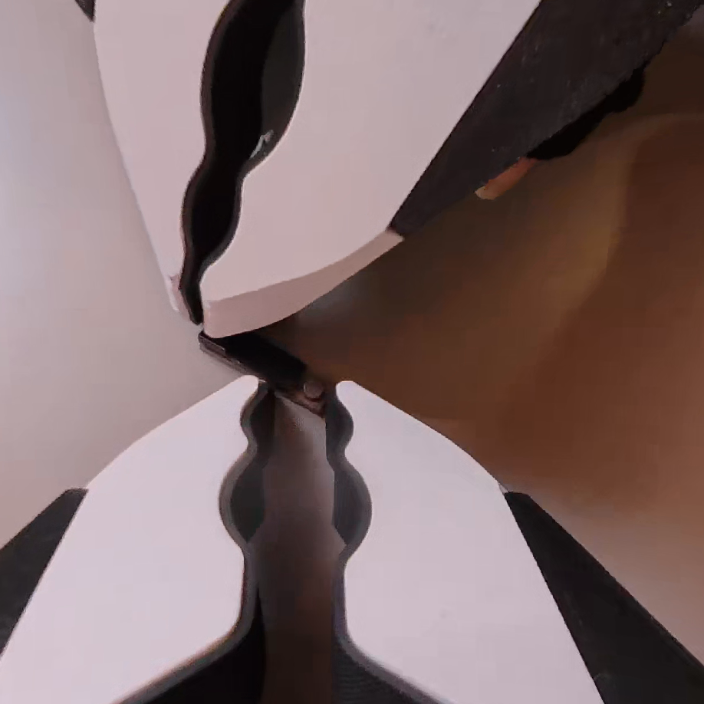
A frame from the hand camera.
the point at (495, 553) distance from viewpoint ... 8.3 centimeters
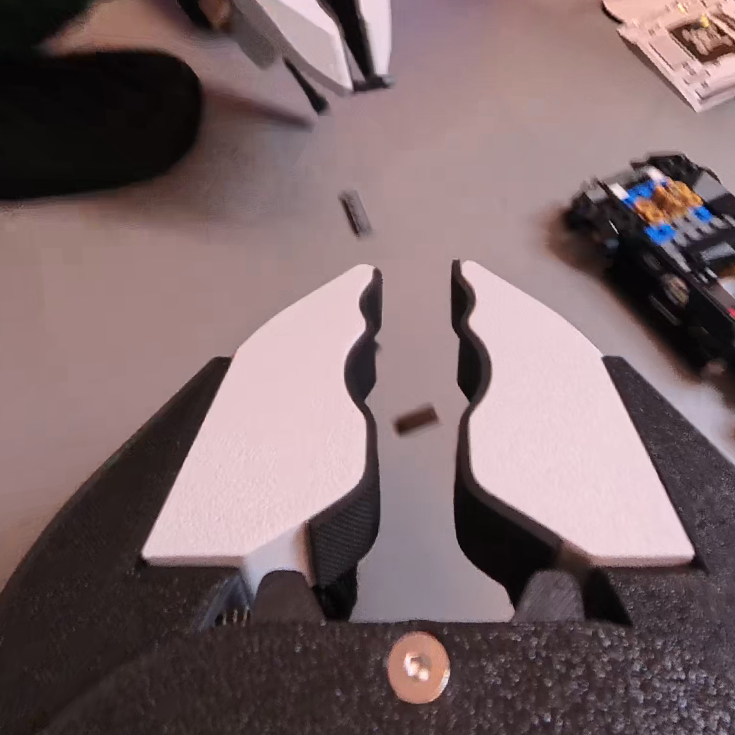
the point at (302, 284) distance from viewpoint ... 25.9 centimeters
